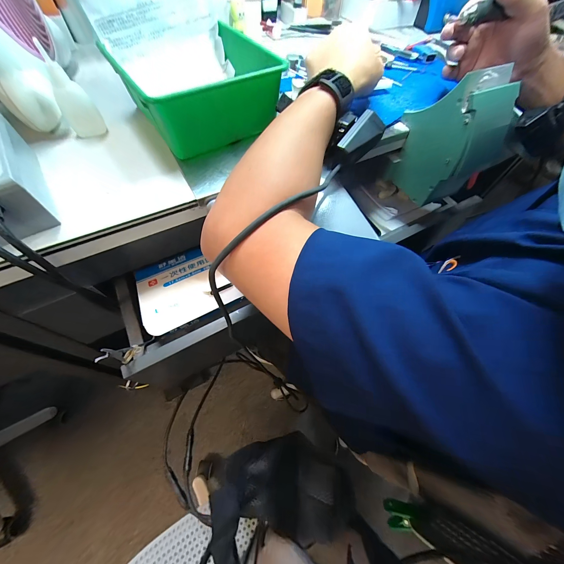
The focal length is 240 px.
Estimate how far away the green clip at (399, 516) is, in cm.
31.0
